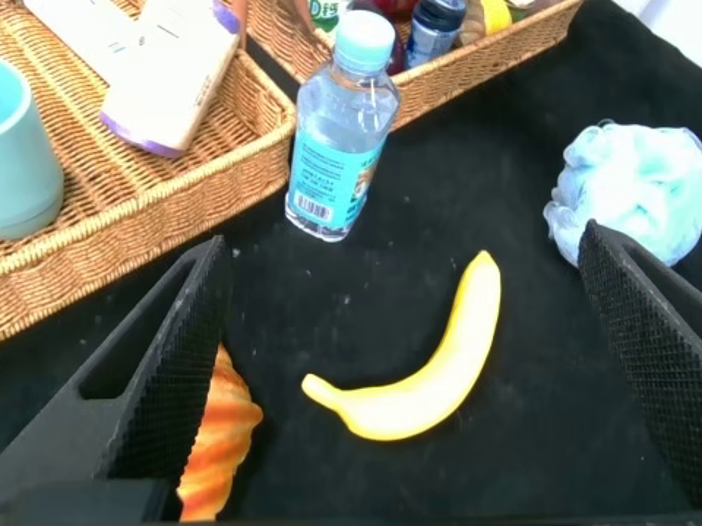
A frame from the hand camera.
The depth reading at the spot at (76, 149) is 37.6 cm.
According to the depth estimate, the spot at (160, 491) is 6.6 cm from the camera.
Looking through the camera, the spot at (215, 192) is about 34.1 cm away.
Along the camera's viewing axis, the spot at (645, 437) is 34.5 cm out.
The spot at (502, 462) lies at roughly 31.7 cm from the camera.
